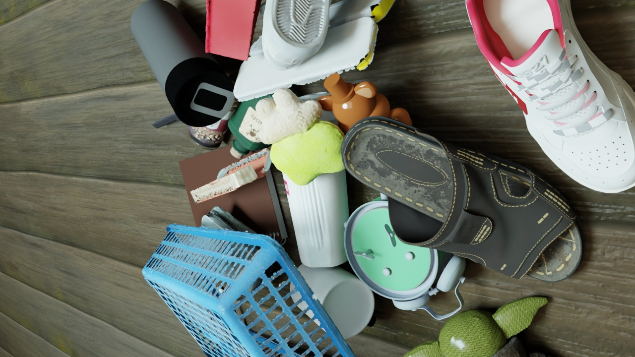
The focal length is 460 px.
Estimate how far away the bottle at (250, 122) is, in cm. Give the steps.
Opposite edges: (271, 94), (236, 158)
Actual size across the view ~ 10.3 cm
Apparent size = sqrt((271 - 236)**2 + (158 - 94)**2) = 73 px
Distance = focal length * actual size / apparent size = 460 * 10.3 / 73 = 64.9 cm
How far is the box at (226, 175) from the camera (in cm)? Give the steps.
Opposite edges: (191, 196), (270, 158)
Actual size across the view ~ 12.4 cm
Apparent size = sqrt((270 - 191)**2 + (196 - 158)**2) = 88 px
Distance = focal length * actual size / apparent size = 460 * 12.4 / 88 = 64.8 cm
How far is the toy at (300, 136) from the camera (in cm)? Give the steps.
Opposite edges: (277, 89), (322, 174)
Actual size across the view ~ 10.5 cm
Apparent size = sqrt((322 - 277)**2 + (174 - 89)**2) = 96 px
Distance = focal length * actual size / apparent size = 460 * 10.5 / 96 = 50.3 cm
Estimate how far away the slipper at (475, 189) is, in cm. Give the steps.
Opposite edges: (343, 161), (581, 245)
Actual size across the view ~ 25.1 cm
Apparent size = sqrt((581 - 343)**2 + (245 - 161)**2) = 252 px
Distance = focal length * actual size / apparent size = 460 * 25.1 / 252 = 45.8 cm
